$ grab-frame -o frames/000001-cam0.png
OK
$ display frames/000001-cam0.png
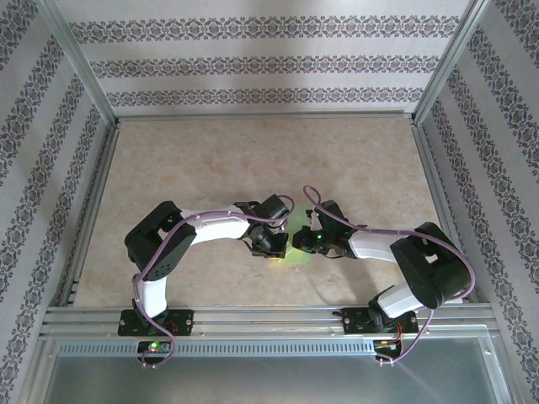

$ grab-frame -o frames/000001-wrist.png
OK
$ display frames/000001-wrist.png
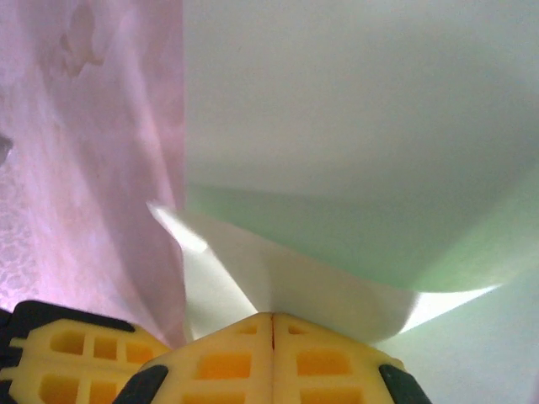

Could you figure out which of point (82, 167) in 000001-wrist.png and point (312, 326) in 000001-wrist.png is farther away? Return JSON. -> {"estimate": "point (82, 167) in 000001-wrist.png"}
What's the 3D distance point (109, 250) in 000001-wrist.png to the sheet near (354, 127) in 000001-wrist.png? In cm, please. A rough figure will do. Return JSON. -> {"estimate_cm": 14}
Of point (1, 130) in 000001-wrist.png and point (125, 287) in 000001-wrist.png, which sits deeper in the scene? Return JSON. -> {"estimate": "point (1, 130) in 000001-wrist.png"}
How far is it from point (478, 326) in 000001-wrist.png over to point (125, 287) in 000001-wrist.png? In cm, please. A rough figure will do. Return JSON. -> {"estimate_cm": 15}
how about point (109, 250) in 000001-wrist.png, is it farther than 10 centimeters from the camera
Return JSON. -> {"estimate": true}
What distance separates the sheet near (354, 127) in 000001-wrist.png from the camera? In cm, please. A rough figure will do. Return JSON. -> {"estimate_cm": 7}
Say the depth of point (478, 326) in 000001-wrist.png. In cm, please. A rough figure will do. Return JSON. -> {"estimate_cm": 6}
